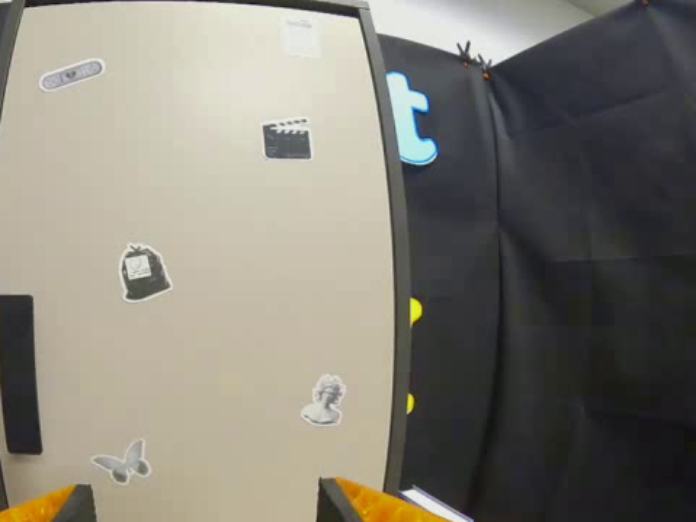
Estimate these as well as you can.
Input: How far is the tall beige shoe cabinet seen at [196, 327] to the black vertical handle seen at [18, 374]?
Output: 6 inches
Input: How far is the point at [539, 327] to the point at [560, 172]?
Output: 17 inches
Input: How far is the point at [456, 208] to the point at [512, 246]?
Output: 8 inches
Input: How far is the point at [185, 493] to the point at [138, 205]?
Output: 11 inches
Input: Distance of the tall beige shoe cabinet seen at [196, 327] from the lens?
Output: 14 inches
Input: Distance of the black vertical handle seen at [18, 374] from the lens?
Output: 11 inches
